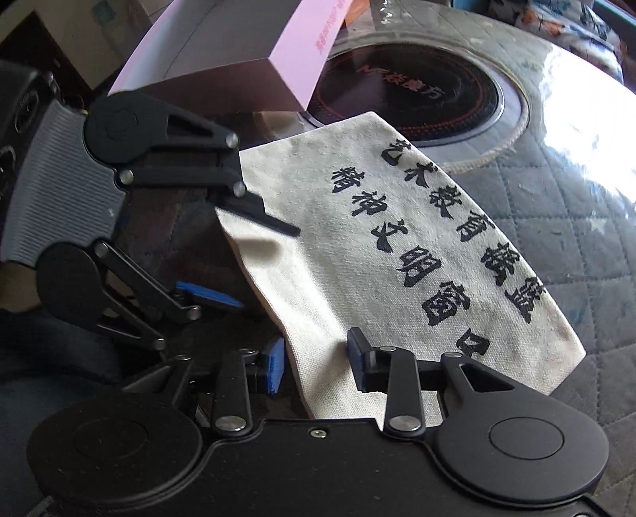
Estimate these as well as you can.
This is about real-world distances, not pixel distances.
[INFO] the spot at pixel [384, 133] to the spot at pixel [408, 181] straight line: 5.0 cm.
[INFO] camera-to-spot at pixel [543, 107] distance: 22.7 cm.
[INFO] the spot at pixel [369, 298] to the spot at pixel [260, 115] dist: 23.4 cm.
[INFO] real distance the spot at pixel [353, 102] to the spot at pixel [367, 402]: 26.6 cm.
[INFO] the spot at pixel [260, 115] distance from viewpoint: 29.4 cm.
[INFO] the spot at pixel [353, 102] rearward offset from the spot at pixel [408, 181]: 7.0 cm.
